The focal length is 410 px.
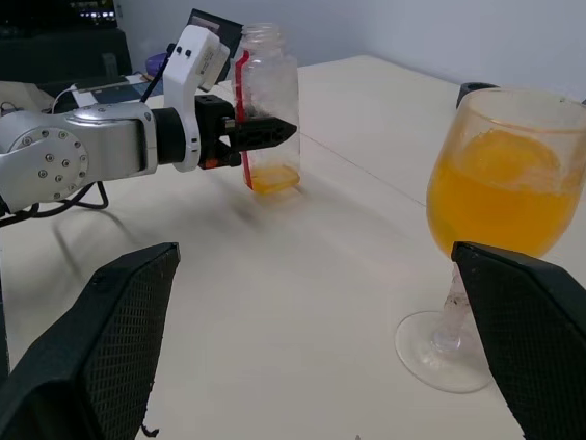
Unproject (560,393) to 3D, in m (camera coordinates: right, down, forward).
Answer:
(0.043, 0.028, 0.068)

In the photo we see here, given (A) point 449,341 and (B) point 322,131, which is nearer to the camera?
(A) point 449,341

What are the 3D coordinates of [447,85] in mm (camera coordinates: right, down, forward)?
(275, -240, 740)

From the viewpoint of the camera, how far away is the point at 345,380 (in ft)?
0.836

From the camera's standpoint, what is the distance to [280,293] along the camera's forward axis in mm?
314

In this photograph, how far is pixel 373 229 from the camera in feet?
1.263

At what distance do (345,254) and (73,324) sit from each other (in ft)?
0.996

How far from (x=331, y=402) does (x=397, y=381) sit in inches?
1.75

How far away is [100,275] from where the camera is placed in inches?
2.90

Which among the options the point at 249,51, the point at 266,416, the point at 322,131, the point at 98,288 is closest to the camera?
the point at 98,288

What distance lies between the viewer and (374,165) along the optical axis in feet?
1.602

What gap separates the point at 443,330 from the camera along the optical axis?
0.285 meters

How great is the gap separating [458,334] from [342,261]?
105mm

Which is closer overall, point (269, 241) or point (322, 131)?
point (269, 241)

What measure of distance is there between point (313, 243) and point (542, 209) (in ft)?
0.705

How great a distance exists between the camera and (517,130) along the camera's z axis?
0.534ft

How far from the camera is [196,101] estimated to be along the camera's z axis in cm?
33.9

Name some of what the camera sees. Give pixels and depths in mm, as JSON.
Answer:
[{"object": "bottle", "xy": [267, 107], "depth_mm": 357}]
